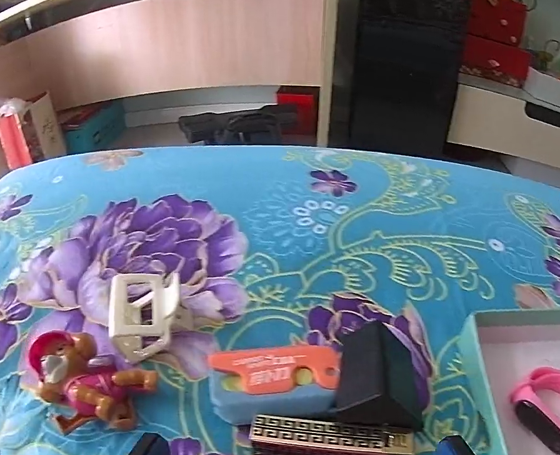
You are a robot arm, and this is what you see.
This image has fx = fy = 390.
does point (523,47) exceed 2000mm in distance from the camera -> nope
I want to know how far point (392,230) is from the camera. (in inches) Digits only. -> 12.1
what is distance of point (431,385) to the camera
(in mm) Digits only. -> 200
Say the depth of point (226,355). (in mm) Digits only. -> 195
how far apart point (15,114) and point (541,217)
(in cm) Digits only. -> 140.5
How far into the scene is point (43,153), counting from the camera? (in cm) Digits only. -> 118.4
